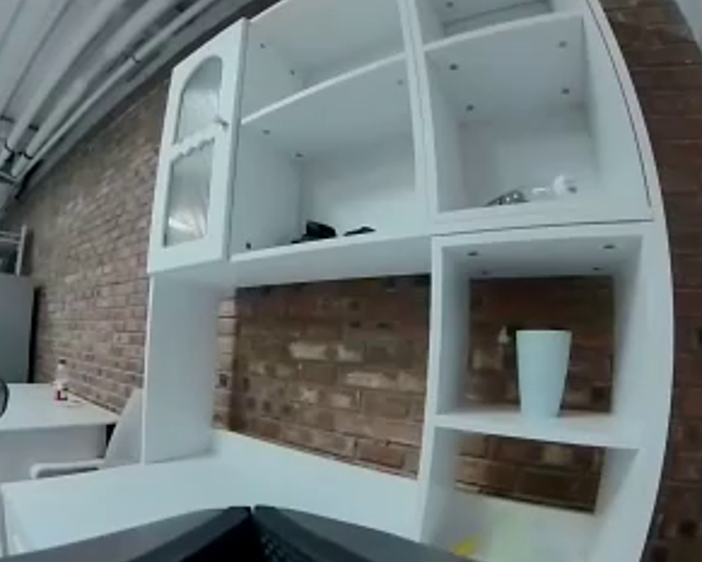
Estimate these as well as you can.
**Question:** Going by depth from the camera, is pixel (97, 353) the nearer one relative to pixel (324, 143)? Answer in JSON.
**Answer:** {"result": false}

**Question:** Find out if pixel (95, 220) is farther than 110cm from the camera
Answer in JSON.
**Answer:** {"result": true}

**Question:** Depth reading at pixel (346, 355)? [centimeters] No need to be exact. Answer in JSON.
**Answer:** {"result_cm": 92}

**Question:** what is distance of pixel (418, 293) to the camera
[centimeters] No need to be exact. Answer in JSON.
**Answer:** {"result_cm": 86}

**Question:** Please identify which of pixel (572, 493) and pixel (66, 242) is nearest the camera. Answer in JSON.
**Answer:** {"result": "pixel (572, 493)"}

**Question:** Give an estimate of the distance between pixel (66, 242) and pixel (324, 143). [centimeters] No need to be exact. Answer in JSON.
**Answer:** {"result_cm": 213}

